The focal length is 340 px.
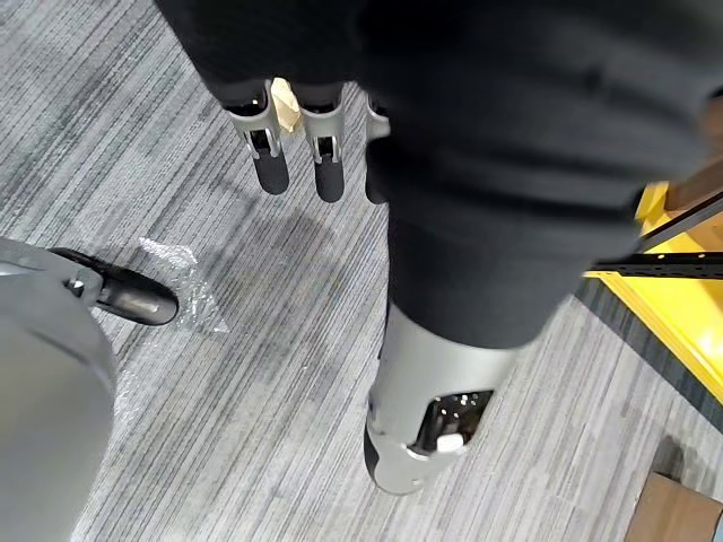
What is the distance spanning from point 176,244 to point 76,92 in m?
0.289

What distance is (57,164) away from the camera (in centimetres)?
55.5

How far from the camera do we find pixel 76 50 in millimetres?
568

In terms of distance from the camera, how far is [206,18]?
0.215 ft

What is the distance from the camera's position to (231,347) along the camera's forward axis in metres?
0.628

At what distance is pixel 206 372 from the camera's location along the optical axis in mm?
613

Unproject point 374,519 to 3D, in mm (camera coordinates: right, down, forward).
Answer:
(7, 515, 729)

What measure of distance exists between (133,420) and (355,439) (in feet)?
1.322

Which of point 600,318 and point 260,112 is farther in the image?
point 600,318

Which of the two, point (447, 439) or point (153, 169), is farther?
point (153, 169)

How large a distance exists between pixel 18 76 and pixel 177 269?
0.387m

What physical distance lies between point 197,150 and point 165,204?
11.5 cm

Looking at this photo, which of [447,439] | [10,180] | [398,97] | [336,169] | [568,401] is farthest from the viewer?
[568,401]

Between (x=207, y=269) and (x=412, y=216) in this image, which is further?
(x=207, y=269)

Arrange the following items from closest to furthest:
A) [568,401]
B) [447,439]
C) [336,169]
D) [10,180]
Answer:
[447,439]
[336,169]
[10,180]
[568,401]

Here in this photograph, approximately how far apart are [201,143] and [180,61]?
0.494 feet

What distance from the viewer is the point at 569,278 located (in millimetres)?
68

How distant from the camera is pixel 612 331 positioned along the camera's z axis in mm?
866

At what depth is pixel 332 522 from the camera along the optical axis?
0.692 m

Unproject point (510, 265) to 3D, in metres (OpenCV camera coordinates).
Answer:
(0.027, -0.003, 0.066)

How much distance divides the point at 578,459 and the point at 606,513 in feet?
0.621

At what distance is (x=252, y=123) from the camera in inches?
5.30

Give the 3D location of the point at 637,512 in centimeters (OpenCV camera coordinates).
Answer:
(72.6, 63.6, 92.2)
